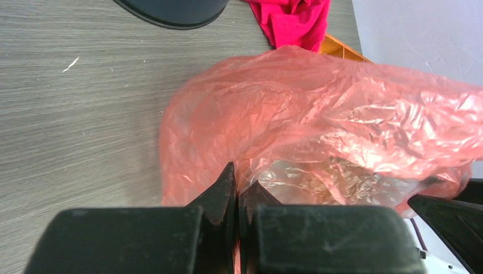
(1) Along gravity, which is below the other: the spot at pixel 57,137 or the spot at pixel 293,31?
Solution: spot at pixel 57,137
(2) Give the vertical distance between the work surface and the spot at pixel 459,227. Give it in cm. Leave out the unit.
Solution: 26.4
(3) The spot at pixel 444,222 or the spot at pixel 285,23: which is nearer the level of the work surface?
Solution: spot at pixel 285,23
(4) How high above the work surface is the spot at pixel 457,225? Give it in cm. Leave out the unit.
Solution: 26.3
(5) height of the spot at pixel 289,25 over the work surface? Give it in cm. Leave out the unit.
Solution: 3.4
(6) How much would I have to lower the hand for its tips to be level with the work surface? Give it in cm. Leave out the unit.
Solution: 20.8
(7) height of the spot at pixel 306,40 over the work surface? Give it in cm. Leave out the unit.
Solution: 3.9
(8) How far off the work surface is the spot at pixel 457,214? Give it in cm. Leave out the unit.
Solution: 26.5
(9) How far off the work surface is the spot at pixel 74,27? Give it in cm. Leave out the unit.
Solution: 0.0
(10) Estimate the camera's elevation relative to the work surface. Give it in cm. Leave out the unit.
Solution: 33.2
